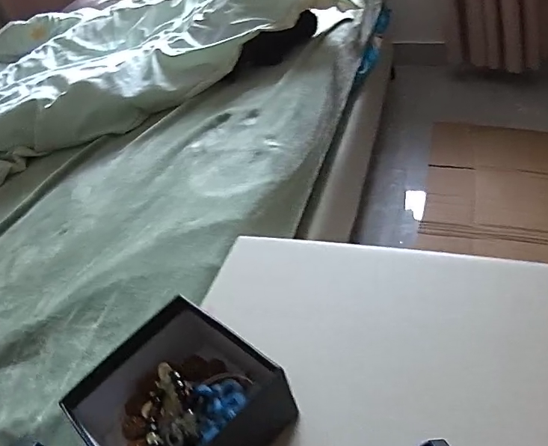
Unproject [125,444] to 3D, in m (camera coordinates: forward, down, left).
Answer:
(0.270, 0.145, 0.099)

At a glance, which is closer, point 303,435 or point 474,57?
point 303,435

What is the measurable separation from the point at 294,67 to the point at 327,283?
502 millimetres

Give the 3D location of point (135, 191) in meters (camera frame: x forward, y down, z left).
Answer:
(0.564, -0.044, 0.172)

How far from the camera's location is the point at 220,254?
440 millimetres

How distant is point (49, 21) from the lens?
1.269m

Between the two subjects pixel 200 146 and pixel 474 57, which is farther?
pixel 474 57

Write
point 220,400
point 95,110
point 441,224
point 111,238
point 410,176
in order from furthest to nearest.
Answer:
point 410,176 > point 441,224 > point 95,110 > point 111,238 > point 220,400

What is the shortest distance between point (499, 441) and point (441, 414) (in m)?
0.043

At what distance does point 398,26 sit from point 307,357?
1620mm

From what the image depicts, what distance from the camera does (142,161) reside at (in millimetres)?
624

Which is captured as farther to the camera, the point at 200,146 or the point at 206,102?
the point at 206,102

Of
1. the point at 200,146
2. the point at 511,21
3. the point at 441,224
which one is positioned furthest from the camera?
the point at 511,21

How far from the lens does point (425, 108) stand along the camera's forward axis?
142.0 centimetres

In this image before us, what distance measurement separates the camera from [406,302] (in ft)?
1.085

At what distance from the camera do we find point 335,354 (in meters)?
0.312

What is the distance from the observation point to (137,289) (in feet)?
1.366

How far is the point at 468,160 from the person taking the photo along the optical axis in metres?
1.173

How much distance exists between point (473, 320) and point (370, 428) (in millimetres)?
109

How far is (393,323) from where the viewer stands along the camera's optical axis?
1.049 feet

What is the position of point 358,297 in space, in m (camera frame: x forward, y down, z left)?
(0.346, 0.055, -0.065)

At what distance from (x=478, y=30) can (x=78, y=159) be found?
1343 mm

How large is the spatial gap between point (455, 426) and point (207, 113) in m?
0.568
